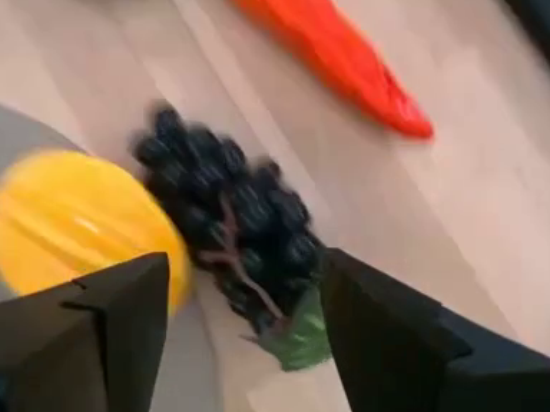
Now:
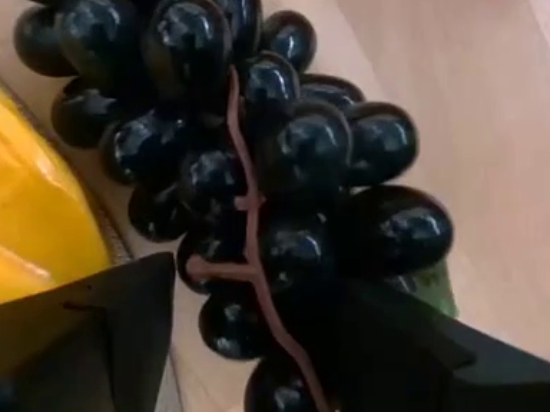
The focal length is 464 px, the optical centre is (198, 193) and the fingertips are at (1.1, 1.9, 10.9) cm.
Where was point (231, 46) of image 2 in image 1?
[229, 176]
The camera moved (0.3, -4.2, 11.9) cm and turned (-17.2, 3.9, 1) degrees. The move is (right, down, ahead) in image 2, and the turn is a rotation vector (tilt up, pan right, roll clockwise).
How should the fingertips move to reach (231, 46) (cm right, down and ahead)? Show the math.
In image 1: (229, 176)
Lens distortion: too large to triangulate
Estimated depth ~ 8.9 cm
Right of the camera = (x - centre x) * depth / focal length = (231 - 198) * 8.9 / 464 = 0.6 cm
Down from the camera = (y - centre y) * depth / focal length = (46 - 193) * 8.9 / 464 = -2.8 cm
From the fingertips = (right, down, depth) - fingertips = (0.6, -2.8, 8.9) - (1.1, 1.9, 10.9) = (-0.5, -4.7, -2.0) cm
Between the fingers? no
